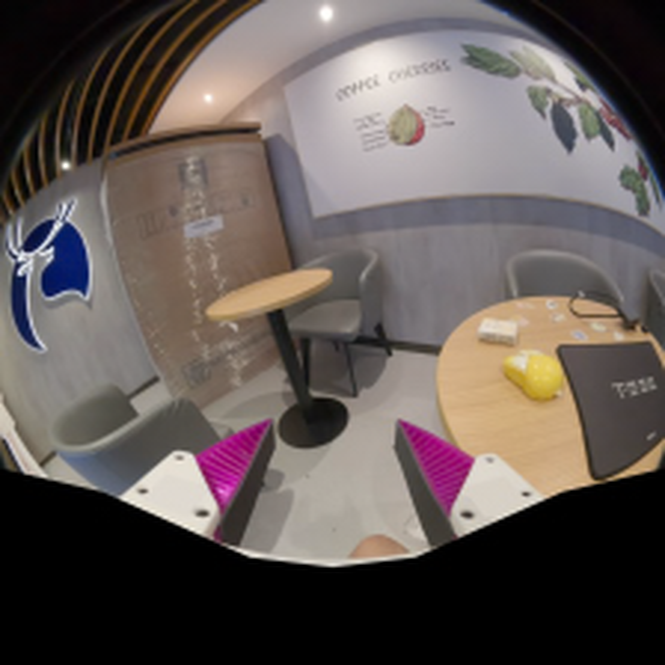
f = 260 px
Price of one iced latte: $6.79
[request] How far from the tables @ 553,325 is the yellow mouse @ 532,375?
[reply] Approx. 20.9 cm.
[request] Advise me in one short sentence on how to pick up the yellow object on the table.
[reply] Grip its rounded body gently from both sides and lift it straight up.
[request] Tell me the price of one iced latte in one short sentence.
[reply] One iced latte costs $6.79.
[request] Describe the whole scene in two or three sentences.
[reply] The view shows a café-style seating area with round wooden tables, grey chairs and a large wall poster about coffee cherries. A blue and white emblem hangs on the left wall, beside a tall brown panel wrapped in clear plastic. Two gripper fingers with magenta ribbed inner faces reach in from the bottom, and the table on the right holds a yellow object, a small white item and a flat black object.
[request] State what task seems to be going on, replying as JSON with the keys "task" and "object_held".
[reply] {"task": "unclear, possibly getting ready to handle items on the round table", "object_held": null}
